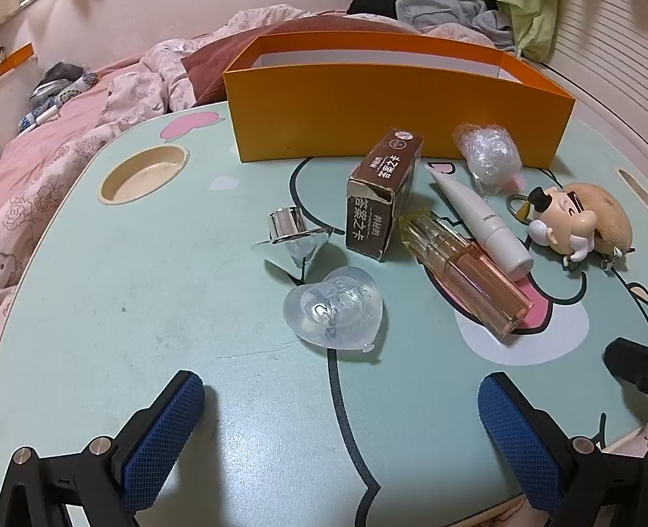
Give the depth of the white tube at pixel <480, 219> relative to the camera. Report lengths in m. Leave out the unit.
Answer: 0.151
I'd like to know which is nearer the camera: the mint lap table at pixel <129, 298> or the orange box at pixel <395, 112>.
Answer: mint lap table
When you look at this picture and think about how far things are from the camera, which would you say is nearer, the brown card box at pixel <385, 192> or the spot at pixel <369, 104>?
Answer: brown card box at pixel <385, 192>
